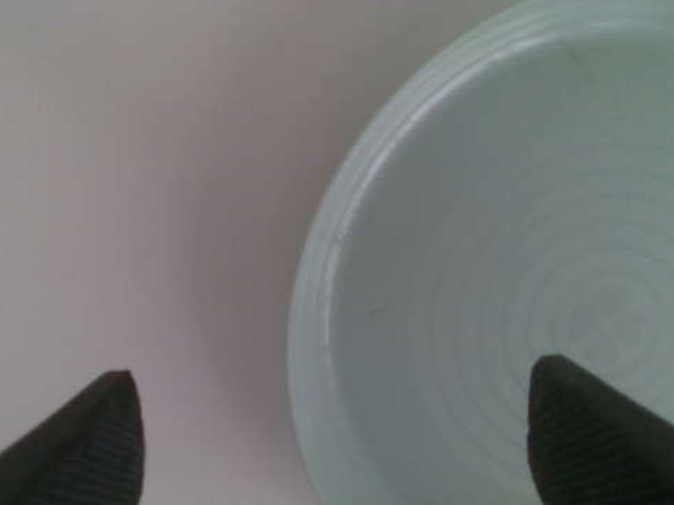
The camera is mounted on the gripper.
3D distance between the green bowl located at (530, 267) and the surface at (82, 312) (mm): 129
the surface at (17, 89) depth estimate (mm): 169
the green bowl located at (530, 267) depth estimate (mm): 186
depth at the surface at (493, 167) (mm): 179
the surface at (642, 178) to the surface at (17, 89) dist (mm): 174
